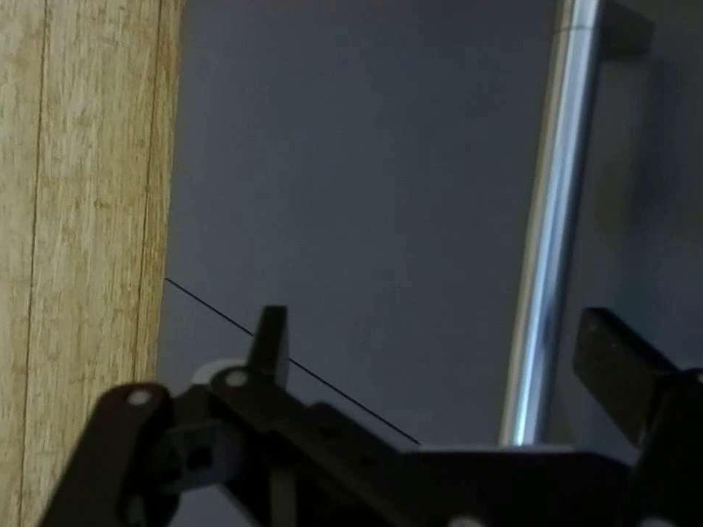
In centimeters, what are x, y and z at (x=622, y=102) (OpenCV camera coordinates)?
(9.4, -5.6, 19.3)

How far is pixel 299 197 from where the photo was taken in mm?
385

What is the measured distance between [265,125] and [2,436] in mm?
571

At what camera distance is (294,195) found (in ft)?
1.284

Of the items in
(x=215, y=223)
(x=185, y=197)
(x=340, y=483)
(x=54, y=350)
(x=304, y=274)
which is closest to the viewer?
(x=340, y=483)

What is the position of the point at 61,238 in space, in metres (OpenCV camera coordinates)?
(-0.380, -0.032, 0.689)

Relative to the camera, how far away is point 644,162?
18.6 cm

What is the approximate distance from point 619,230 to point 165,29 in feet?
2.308

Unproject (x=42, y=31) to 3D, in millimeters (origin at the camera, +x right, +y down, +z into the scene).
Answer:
(-379, -284, 644)

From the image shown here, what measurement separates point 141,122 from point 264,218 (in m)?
0.395

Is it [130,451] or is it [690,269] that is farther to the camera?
[690,269]

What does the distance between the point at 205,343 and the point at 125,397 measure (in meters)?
0.451

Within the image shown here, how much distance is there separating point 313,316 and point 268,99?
18.8 centimetres

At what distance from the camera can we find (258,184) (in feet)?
1.455

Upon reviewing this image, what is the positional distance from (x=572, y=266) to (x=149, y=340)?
2.267 ft

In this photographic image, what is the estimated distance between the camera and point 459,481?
8.0 centimetres

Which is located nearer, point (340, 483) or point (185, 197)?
point (340, 483)

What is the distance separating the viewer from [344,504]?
8.0cm

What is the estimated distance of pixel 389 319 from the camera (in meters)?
0.294

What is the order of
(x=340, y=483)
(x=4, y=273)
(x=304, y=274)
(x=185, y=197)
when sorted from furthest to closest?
(x=4, y=273), (x=185, y=197), (x=304, y=274), (x=340, y=483)

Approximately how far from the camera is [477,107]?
0.247 metres

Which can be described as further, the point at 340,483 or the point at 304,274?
the point at 304,274

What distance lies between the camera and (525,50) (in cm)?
22.7
